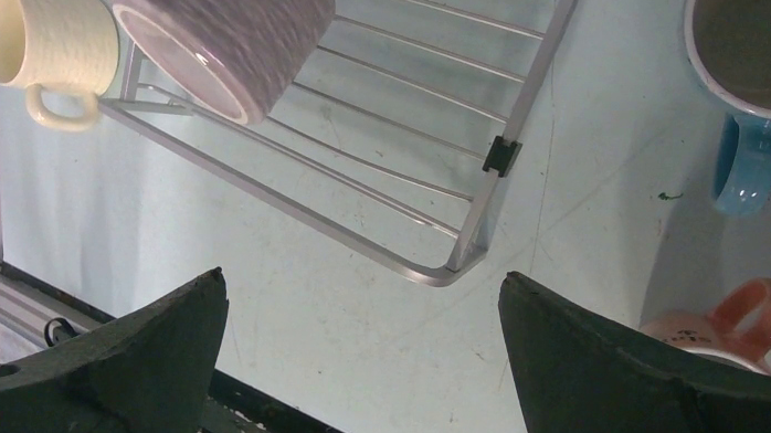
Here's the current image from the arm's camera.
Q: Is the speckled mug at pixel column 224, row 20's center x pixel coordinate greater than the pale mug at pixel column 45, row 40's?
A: yes
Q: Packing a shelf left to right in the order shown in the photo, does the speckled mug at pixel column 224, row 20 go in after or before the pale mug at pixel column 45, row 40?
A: after
